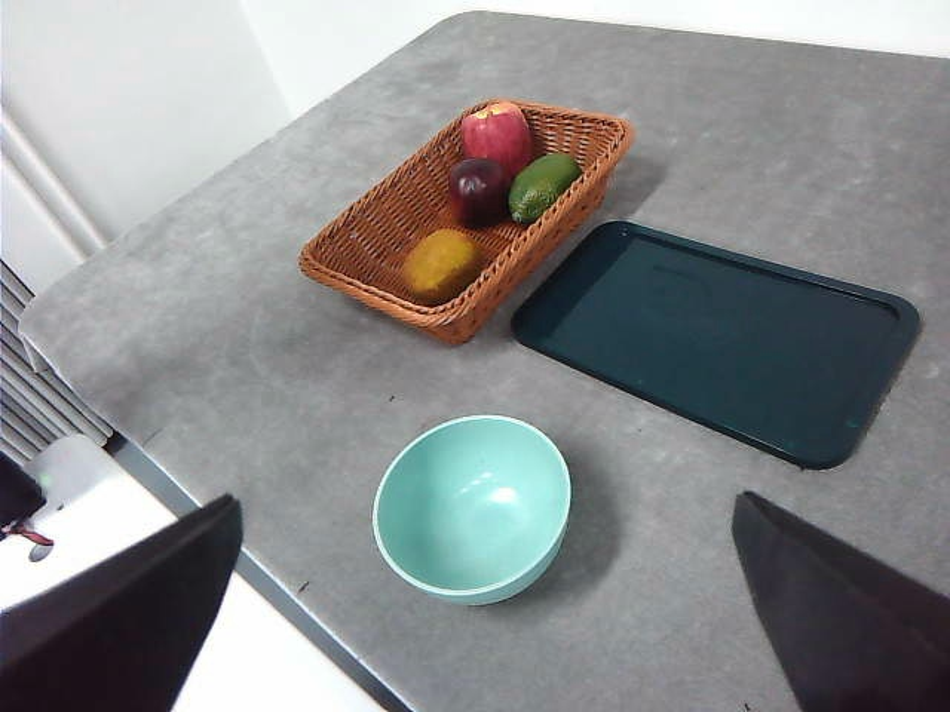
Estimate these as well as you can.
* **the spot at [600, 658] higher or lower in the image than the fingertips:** lower
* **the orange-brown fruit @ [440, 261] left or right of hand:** left
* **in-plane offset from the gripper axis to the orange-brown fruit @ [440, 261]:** left: 4 cm / down: 6 cm
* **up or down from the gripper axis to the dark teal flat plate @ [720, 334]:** down
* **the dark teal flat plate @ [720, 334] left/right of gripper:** right
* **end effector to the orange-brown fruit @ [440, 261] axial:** 44 cm
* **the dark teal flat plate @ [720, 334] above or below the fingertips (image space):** above
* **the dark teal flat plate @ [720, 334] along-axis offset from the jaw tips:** 37 cm
